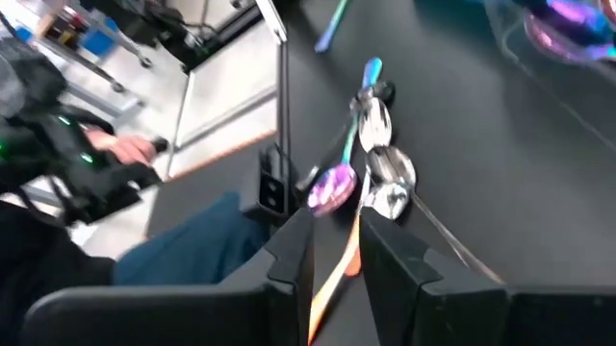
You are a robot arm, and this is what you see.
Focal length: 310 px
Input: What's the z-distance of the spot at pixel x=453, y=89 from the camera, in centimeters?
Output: Approximately 29.3cm.
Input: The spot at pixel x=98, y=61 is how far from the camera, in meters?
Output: Approximately 3.397m.
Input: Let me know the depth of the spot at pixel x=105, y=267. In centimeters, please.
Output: Approximately 54.7cm.
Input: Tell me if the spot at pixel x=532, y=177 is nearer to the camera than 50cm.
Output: Yes.
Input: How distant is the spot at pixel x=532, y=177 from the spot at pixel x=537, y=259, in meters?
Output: Approximately 0.059m.
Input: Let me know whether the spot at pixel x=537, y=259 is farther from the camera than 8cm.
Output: Yes.
